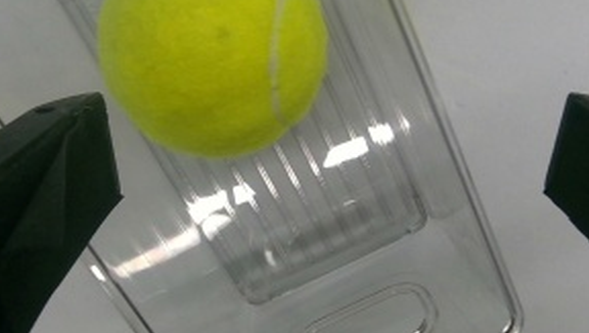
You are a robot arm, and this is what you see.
Judging by depth only, is point (248, 68) nearer to the viewer than point (238, 313)?
[a] Yes
[b] No
[a] Yes
Out of point (219, 72) and point (23, 197), which is closer in?
[a] point (23, 197)
[b] point (219, 72)
[a] point (23, 197)
How far is point (405, 180) from me, looking through this camera?
[a] 0.480 m
[b] 0.305 m
[c] 0.194 m
[d] 0.124 m
[c] 0.194 m
How far does the camera sit from point (309, 188)?
[a] 0.094 m
[b] 0.192 m
[c] 0.046 m
[d] 0.022 m
[b] 0.192 m
Checking: how far is point (495, 162) from my camera right now?
[a] 0.027 m
[b] 0.052 m
[c] 0.101 m
[d] 0.195 m
[d] 0.195 m
